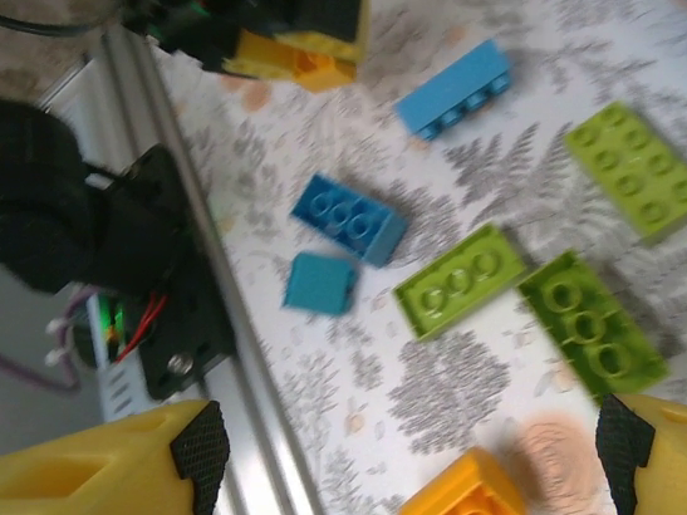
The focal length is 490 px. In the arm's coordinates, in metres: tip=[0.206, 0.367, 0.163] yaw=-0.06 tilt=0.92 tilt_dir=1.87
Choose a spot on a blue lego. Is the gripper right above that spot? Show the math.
Blue lego: pixel (461, 88)
Where the gripper would land: (547, 430)
Error right in the picture ~ -0.018 m
Error up in the picture ~ 0.169 m
Picture right, in the arm's axes = (cos(yaw), sin(yaw)) = (cos(-0.06), sin(-0.06)) = (0.998, -0.060)
Picture up, in the arm's axes = (-sin(yaw), cos(yaw)) = (0.060, 0.998)
Move = error right * picture right + error up * picture up = -0.018 * (0.998, -0.060) + 0.169 * (0.060, 0.998) = (-0.008, 0.170) m
Target = tip + move = (0.206, 0.367) + (-0.008, 0.170) = (0.198, 0.537) m
Length of the move = sqrt((-0.008)**2 + 0.170**2) = 0.170 m
Lined up (within 0.02 m)? 0.170 >= 0.02, so no
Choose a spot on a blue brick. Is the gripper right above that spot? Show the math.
Blue brick: pixel (322, 283)
Where the gripper would land: (547, 430)
Error right in the picture ~ -0.109 m
Error up in the picture ~ 0.078 m
Picture right, in the arm's axes = (cos(yaw), sin(yaw)) = (cos(-0.06), sin(-0.06)) = (0.998, -0.060)
Picture up, in the arm's axes = (-sin(yaw), cos(yaw)) = (0.060, 0.998)
Move = error right * picture right + error up * picture up = -0.109 * (0.998, -0.060) + 0.078 * (0.060, 0.998) = (-0.104, 0.084) m
Target = tip + move = (0.206, 0.367) + (-0.104, 0.084) = (0.102, 0.451) m
Length of the move = sqrt((-0.104)**2 + 0.084**2) = 0.134 m
Lined up (within 0.02 m)? 0.134 >= 0.02, so no
